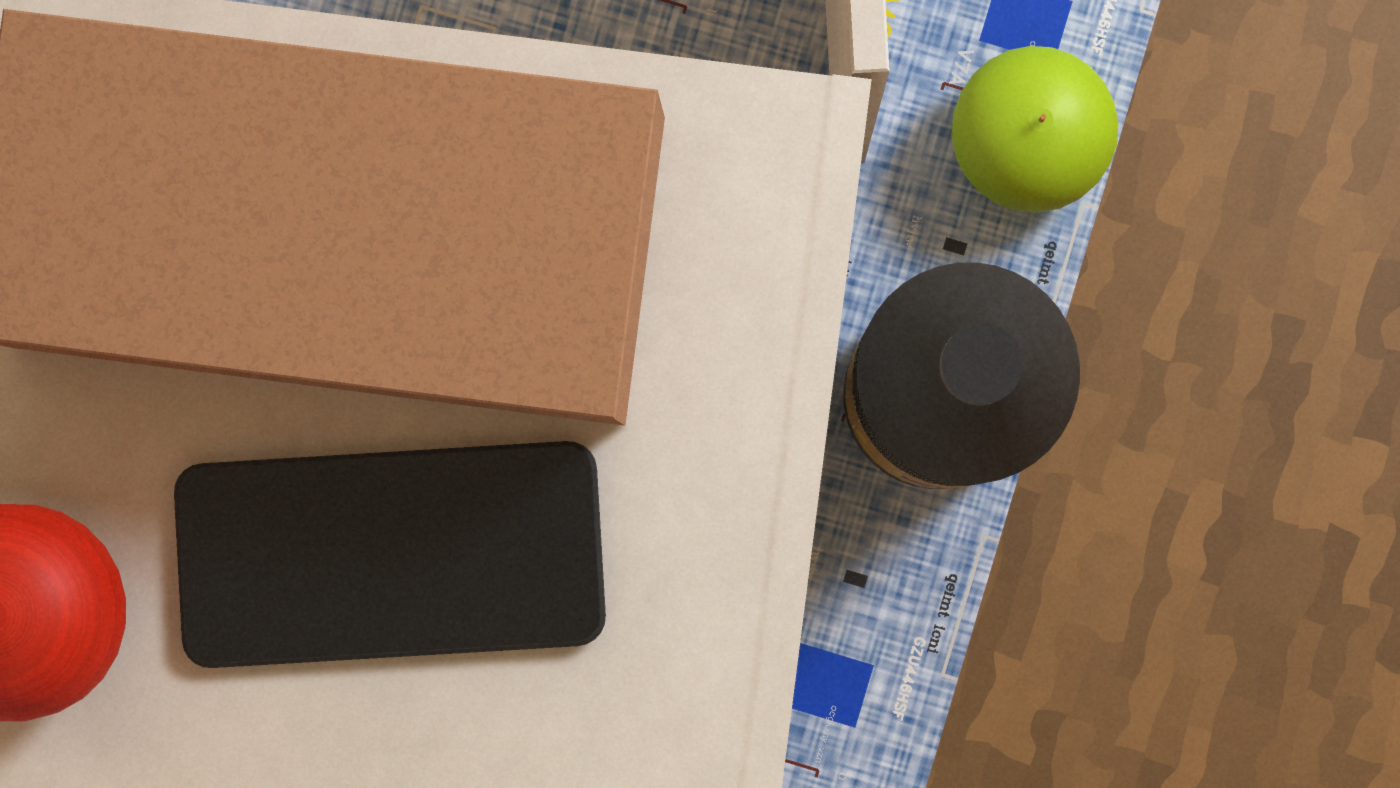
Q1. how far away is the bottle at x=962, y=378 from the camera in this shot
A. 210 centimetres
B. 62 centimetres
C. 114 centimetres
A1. C

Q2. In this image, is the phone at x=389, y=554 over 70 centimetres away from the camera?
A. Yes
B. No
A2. A

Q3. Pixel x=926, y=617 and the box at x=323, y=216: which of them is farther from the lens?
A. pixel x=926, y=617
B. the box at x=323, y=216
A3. A

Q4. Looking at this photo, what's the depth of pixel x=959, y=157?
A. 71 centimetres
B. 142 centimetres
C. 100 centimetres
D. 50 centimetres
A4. B

